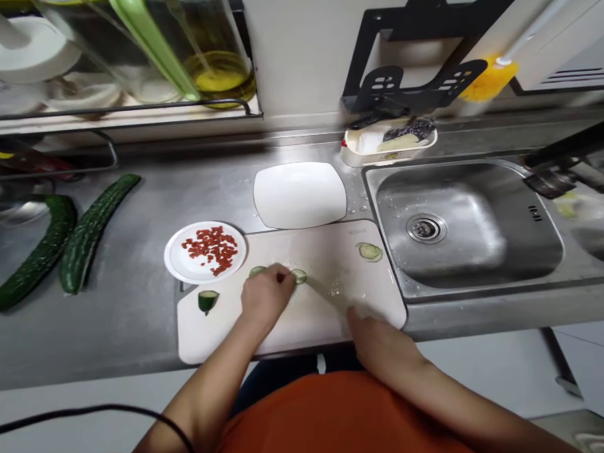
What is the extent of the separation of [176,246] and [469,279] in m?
0.709

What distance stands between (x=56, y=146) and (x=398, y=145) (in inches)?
26.83

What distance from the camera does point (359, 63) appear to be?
12.66 inches

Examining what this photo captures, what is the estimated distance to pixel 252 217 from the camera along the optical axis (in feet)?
1.650

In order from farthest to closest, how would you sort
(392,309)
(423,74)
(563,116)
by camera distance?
(563,116) → (392,309) → (423,74)

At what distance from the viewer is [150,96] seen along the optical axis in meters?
0.264

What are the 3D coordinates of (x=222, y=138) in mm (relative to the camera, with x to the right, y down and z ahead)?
(-177, -259, 531)

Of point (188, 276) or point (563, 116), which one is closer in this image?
point (188, 276)

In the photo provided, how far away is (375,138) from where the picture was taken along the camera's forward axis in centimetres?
47.8

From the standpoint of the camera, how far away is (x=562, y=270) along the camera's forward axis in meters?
0.531

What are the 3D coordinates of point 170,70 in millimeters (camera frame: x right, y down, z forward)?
(-100, -158, 173)

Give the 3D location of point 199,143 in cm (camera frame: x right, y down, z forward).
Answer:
(-23.3, -25.1, 54.7)

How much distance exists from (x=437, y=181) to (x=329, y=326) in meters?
0.544

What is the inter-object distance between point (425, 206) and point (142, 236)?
71.3 cm

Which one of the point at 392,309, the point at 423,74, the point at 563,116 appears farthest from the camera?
the point at 563,116

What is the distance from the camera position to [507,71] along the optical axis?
321 millimetres

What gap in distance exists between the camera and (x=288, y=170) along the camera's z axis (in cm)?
51.0

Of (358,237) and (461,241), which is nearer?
(358,237)

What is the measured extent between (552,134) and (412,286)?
58.0 cm

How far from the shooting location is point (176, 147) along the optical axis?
0.558 m

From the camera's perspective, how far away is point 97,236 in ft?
1.655

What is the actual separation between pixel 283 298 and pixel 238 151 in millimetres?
414
